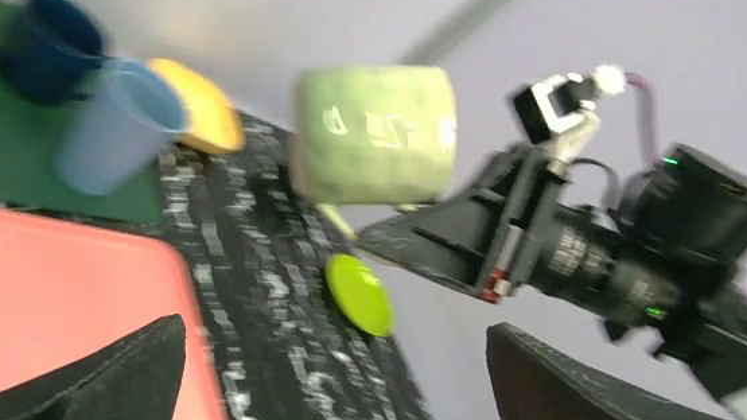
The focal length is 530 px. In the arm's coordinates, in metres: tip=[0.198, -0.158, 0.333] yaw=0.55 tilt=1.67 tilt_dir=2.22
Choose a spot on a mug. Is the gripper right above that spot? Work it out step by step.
Mug: pixel (373, 132)
Where the gripper would land: below the picture
Offset right in the picture ~ 0.030 m
Offset up in the picture ~ 0.171 m
Picture right, in the arm's axes = (cos(yaw), sin(yaw)) = (cos(0.55), sin(0.55)) = (0.853, 0.523)
Picture up, in the arm's axes = (-sin(yaw), cos(yaw)) = (-0.523, 0.853)
Move = offset right * picture right + offset up * picture up = 0.030 * (0.853, 0.523) + 0.171 * (-0.523, 0.853) = (-0.064, 0.162) m
Target = tip + move = (0.198, -0.158) + (-0.064, 0.162) = (0.134, 0.004) m
Distance to move = sqrt((-0.064)**2 + 0.162**2) = 0.174 m
Lined up (within 0.02 m)? 0.174 >= 0.02, so no
